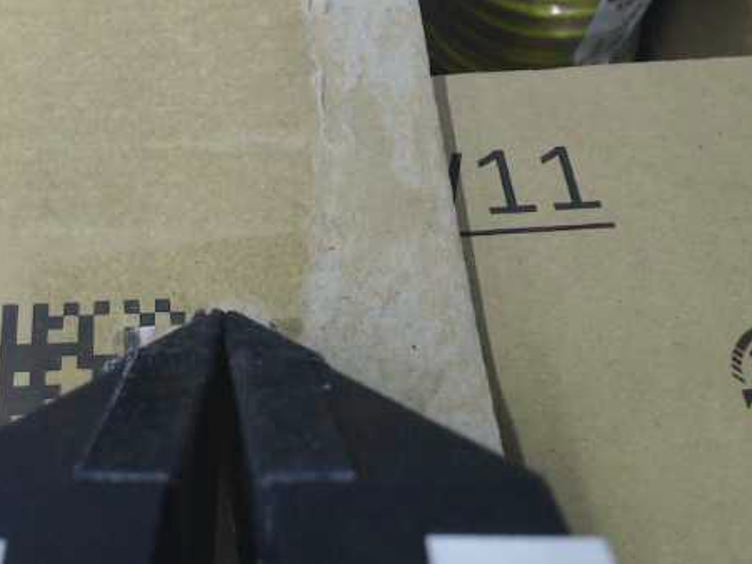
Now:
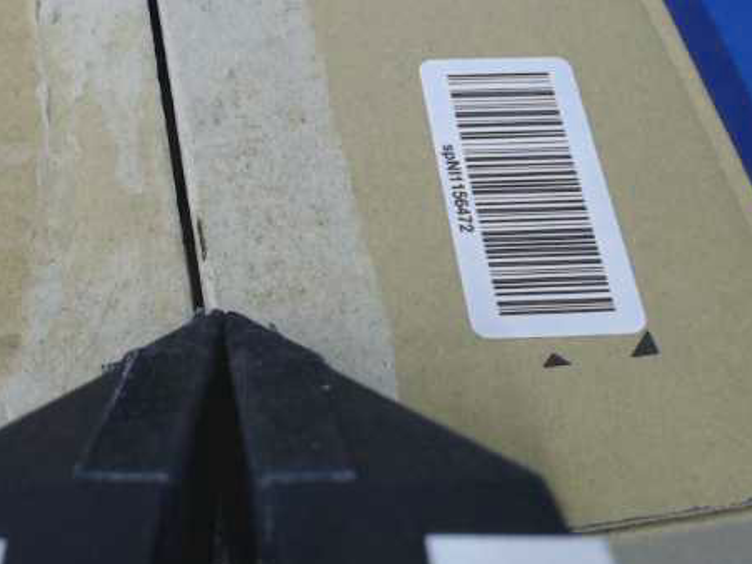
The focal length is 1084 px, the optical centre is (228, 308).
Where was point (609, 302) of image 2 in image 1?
out of view
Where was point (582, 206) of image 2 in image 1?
out of view
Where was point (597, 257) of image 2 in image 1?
out of view
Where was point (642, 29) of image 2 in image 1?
out of view
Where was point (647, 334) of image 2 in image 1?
out of view
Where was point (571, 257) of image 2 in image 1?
out of view
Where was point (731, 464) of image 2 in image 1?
out of view
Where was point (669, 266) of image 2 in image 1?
out of view
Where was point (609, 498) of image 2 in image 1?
out of view
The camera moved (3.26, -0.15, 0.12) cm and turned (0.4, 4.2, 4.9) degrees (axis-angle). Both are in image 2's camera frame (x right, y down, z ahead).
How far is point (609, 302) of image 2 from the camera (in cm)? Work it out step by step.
Match in image 1: out of view, so can't triangulate
Depth: about 18.1 cm
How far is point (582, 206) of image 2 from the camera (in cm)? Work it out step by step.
Match in image 1: out of view, so can't triangulate
Depth: about 18.7 cm
